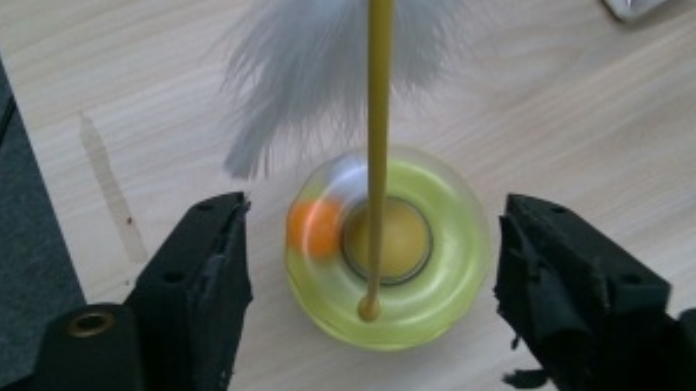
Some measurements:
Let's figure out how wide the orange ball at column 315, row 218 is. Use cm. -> 2.3 centimeters
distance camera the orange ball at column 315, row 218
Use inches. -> 8.4 inches
